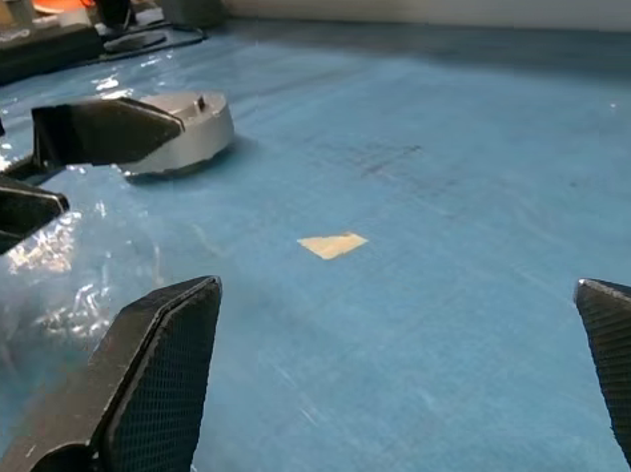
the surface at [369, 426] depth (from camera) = 7 in
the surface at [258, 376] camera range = 8 in
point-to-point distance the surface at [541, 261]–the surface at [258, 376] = 5 in
